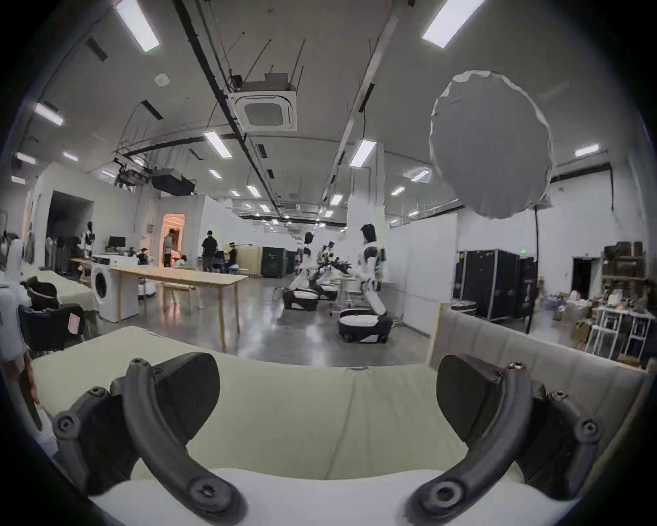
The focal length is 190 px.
<question>The point at (273, 96) is it farther from camera than the point at (312, 113)? Return a boolean.</question>
<answer>false</answer>
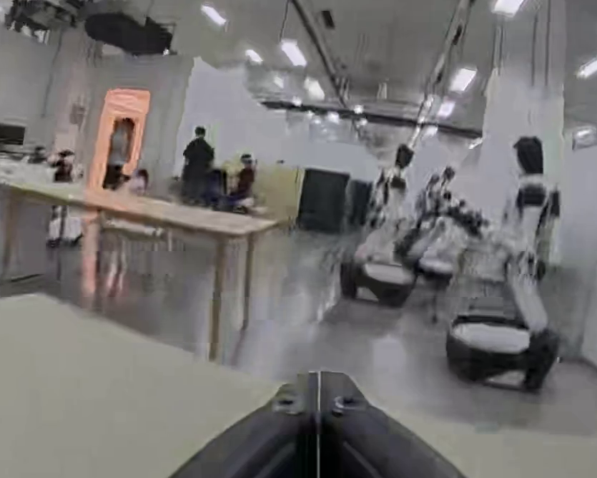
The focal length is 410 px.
<question>The point at (89, 193) is it farther from camera than the point at (0, 92)? Return a boolean.</question>
<answer>false</answer>
